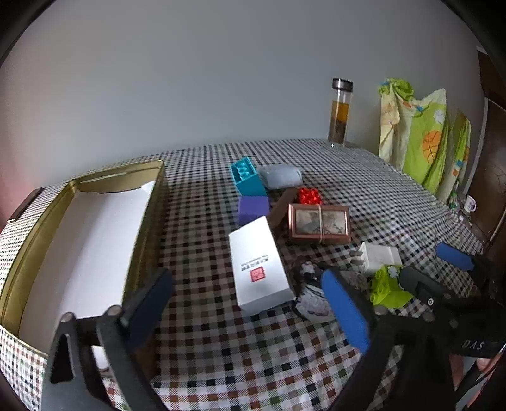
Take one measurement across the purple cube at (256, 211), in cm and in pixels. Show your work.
Physical span ≈ 3.6 cm
Edges: (237, 211), (269, 211)
Span in the image = 269 − 237 = 32 px
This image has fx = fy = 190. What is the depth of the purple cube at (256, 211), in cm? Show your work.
Depth = focal length × physical span ÷ span in the image = 190 × 3.6 ÷ 32 = 21.4 cm
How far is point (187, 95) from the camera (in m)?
0.39
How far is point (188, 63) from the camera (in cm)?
34.1
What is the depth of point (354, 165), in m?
0.41
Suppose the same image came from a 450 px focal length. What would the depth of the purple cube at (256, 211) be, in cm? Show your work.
Depth = focal length × physical span ÷ span in the image = 450 × 3.6 ÷ 32 = 50.6 cm
